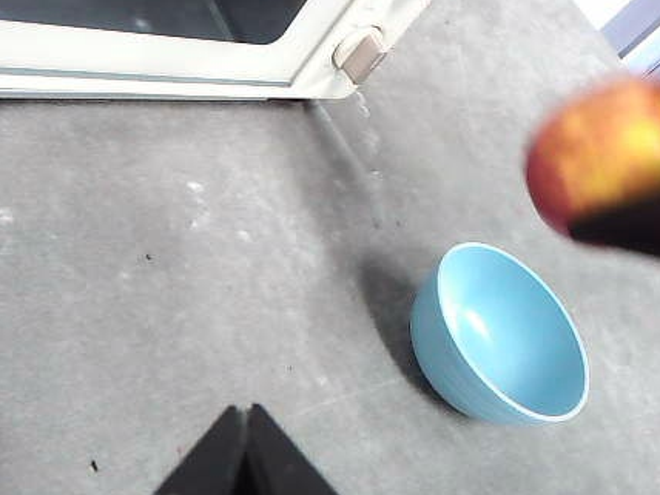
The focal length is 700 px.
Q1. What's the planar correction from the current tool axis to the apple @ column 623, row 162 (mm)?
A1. 109mm right; 24mm up

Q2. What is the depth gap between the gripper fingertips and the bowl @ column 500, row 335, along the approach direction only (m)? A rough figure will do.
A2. 0.33m

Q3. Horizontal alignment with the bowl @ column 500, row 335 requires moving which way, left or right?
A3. right

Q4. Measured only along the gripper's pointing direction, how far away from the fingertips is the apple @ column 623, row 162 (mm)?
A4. 97mm

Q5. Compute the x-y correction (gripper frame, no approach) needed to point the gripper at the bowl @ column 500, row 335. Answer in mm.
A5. 176mm right; 153mm down

